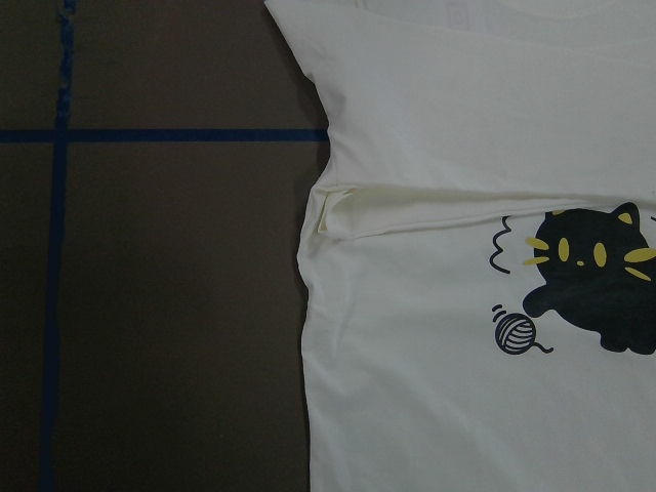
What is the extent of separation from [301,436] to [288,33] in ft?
1.013

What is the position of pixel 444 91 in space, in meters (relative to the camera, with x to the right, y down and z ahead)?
(0.095, -0.129, 0.391)

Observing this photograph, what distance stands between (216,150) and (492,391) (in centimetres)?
27.1

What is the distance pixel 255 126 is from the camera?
0.367m

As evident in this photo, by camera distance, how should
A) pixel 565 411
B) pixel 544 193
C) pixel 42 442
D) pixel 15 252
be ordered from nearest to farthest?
1. pixel 42 442
2. pixel 15 252
3. pixel 565 411
4. pixel 544 193

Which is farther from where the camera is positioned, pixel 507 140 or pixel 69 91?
pixel 507 140

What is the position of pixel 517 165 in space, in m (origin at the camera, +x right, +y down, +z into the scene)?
(0.152, -0.067, 0.383)

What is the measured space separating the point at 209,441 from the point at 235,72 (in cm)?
27.3

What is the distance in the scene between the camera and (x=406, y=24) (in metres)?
0.401

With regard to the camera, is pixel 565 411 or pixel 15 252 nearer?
pixel 15 252

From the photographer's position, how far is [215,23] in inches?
14.99

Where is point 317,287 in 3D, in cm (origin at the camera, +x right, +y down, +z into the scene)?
(-0.8, 2.8, 34.7)

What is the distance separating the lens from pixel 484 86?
39.8 centimetres

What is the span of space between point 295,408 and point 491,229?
0.199m

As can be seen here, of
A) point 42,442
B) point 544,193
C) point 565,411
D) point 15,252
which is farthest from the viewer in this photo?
point 544,193

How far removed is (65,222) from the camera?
33.6 centimetres

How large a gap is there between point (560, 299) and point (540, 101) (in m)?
0.166

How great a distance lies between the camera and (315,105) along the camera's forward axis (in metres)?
0.378

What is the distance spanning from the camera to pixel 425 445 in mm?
335

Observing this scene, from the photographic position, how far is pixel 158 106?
36.1 centimetres

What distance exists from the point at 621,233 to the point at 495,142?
0.411 ft

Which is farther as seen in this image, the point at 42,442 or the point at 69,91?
the point at 69,91

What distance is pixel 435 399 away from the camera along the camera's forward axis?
1.121 feet
